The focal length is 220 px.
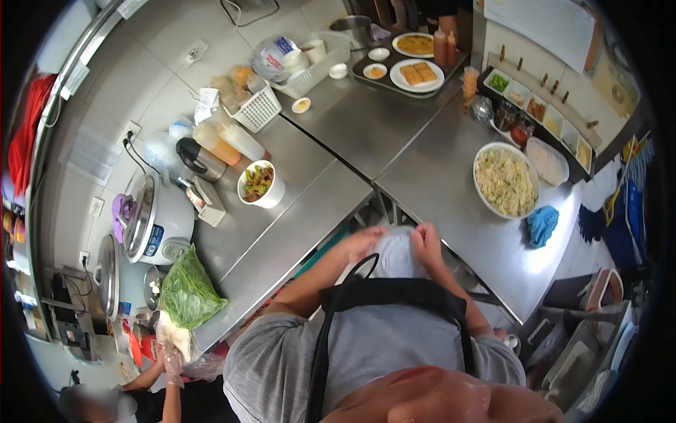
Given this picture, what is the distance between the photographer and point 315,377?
15.7cm

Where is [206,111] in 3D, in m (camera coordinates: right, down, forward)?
(-0.454, -0.357, 0.640)

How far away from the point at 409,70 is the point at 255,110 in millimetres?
562

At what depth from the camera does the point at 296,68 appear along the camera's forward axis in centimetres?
74.8

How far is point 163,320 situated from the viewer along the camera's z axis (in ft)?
2.04

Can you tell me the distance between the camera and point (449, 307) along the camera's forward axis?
0.894 feet

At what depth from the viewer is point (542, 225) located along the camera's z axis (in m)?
0.34

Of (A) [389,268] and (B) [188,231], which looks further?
(B) [188,231]

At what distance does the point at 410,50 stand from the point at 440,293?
32.16 inches

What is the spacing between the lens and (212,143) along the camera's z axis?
2.088 feet

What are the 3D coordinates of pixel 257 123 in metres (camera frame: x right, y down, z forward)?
(-0.276, -0.326, 0.741)

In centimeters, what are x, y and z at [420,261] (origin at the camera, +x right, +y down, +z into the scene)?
(19.3, 11.3, 43.0)

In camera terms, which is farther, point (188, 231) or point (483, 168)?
point (188, 231)

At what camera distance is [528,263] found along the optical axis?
35.5 centimetres

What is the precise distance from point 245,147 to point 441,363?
2.279 ft

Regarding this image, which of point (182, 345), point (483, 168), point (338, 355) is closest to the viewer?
point (338, 355)

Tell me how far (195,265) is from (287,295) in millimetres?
449

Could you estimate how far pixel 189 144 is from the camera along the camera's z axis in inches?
24.70

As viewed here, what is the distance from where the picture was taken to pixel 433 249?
420 millimetres

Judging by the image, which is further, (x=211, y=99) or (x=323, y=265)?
(x=211, y=99)

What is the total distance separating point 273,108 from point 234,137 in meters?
0.25

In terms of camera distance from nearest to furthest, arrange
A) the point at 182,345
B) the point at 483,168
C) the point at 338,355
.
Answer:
the point at 338,355 → the point at 483,168 → the point at 182,345

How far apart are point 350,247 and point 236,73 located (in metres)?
0.73
